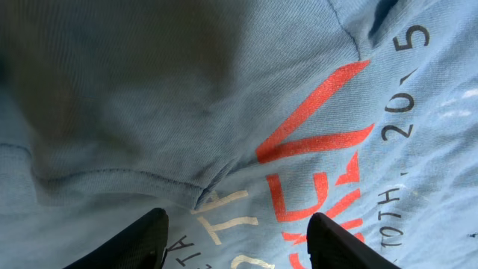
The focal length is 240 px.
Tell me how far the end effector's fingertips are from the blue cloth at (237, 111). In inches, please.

1.8 in away.

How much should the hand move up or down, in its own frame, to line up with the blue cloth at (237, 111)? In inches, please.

It's 1.3 in up in the gripper's frame.

